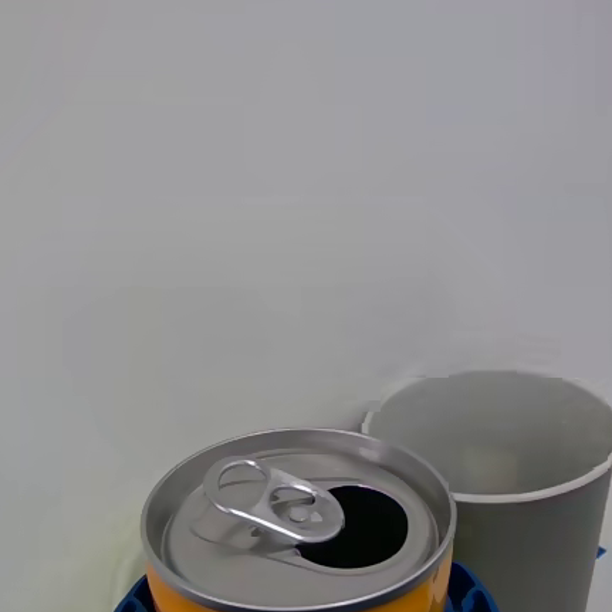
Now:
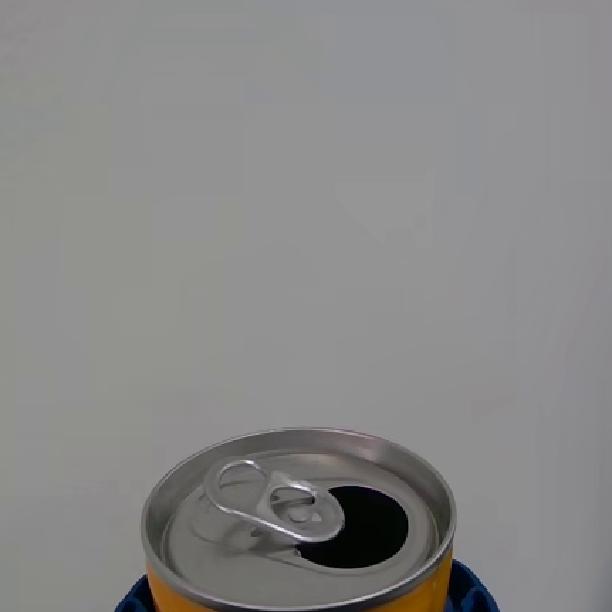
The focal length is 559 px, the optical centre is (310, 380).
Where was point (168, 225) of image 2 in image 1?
[386, 83]
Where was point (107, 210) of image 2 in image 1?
[363, 79]
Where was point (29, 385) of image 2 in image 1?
[336, 161]
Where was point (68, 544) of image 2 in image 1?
[349, 236]
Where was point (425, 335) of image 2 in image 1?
[517, 140]
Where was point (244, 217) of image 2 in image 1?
[419, 76]
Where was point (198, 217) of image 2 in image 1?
[399, 78]
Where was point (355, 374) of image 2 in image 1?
[475, 163]
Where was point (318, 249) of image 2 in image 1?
[455, 90]
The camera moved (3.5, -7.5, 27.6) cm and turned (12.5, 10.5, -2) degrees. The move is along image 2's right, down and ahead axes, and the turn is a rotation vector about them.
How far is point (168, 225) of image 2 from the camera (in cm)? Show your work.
Same point in image 1: (386, 83)
Lens distortion: small
With the camera's turn undone = (386, 83) rotated by (-12.5, -10.5, 2) degrees = (288, 228)
Shift in x = 288 - 168 = 120 px
Pixels from centre = 288 - 310 = -22 px
Depth = (focal length · move right - pixels from centre · move ahead) / shift = (559 · 3.5 - (-22) · 27.6) / 120 = (1956.5 - (-607.2)) / 120 = 2563.7 / 120 = 21.4 cm
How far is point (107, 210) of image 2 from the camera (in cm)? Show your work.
Same point in image 1: (363, 79)
Lens distortion: small
With the camera's turn undone = (363, 79) rotated by (-12.5, -10.5, 2) degrees = (267, 222)
Shift in x = 267 - 107 = 160 px
Pixels from centre = 267 - 310 = -43 px
Depth = (focal length · move right - pixels from centre · move ahead) / shift = (559 · 3.5 - (-43) · 27.6) / 160 = (1956.5 - (-1186.8)) / 160 = 3143.3 / 160 = 19.6 cm
